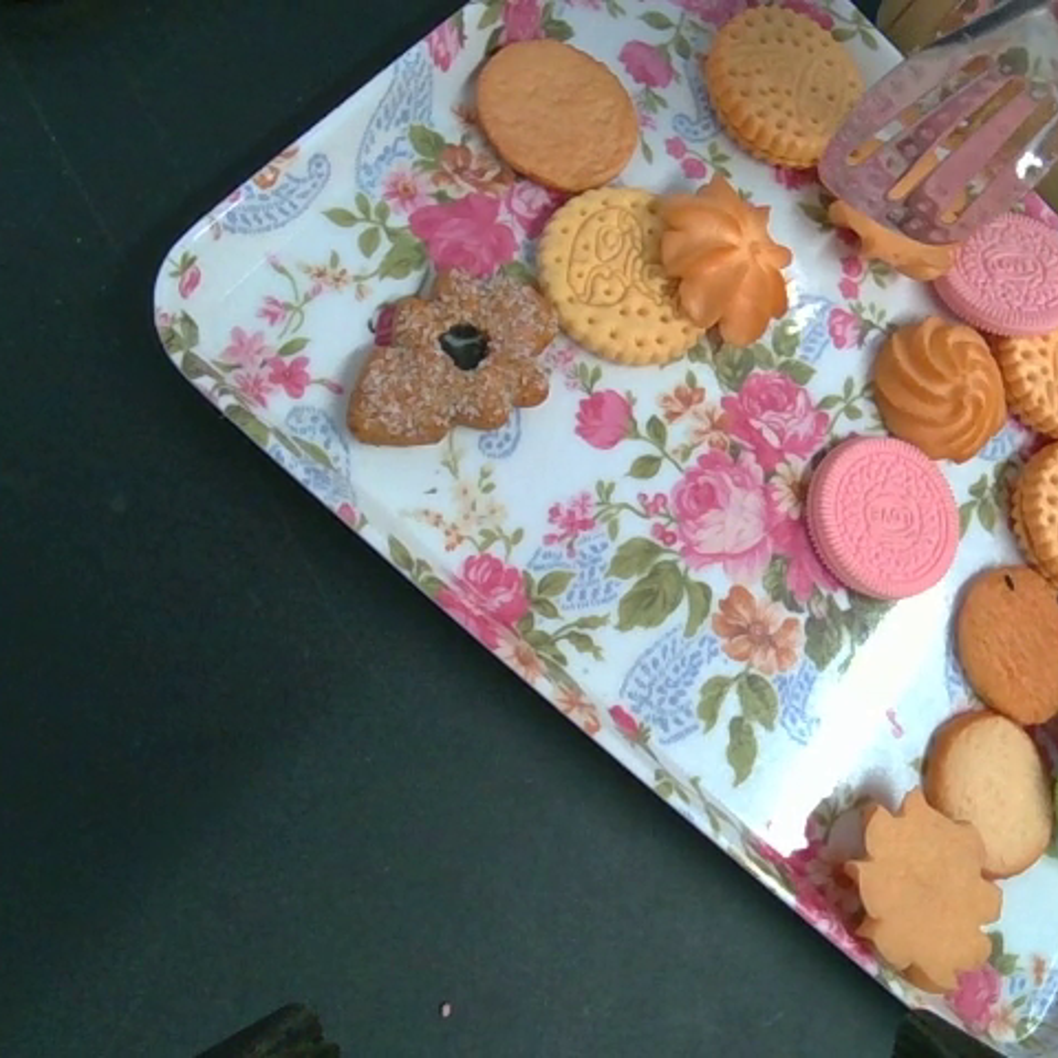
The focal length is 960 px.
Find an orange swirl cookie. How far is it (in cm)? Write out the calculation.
Location: (935, 369)
Edge pixels: (916, 324), (962, 462)
Apparent span = sqrt((962 - 916)**2 + (462 - 324)**2) = 145 px
Physical span ~ 4.0 cm
Depth = focal length * physical span / apparent span = 960 * 4.0 / 145 = 26.5 cm
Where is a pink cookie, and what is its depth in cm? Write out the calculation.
Location: (884, 512)
Edge pixels: (882, 437), (882, 598)
Apparent span = 598 - 437 = 161 px
Physical span ~ 4.4 cm
Depth = focal length * physical span / apparent span = 960 * 4.4 / 161 = 26.2 cm
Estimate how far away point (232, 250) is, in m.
0.21
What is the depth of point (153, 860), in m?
0.19
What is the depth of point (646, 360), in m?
0.24
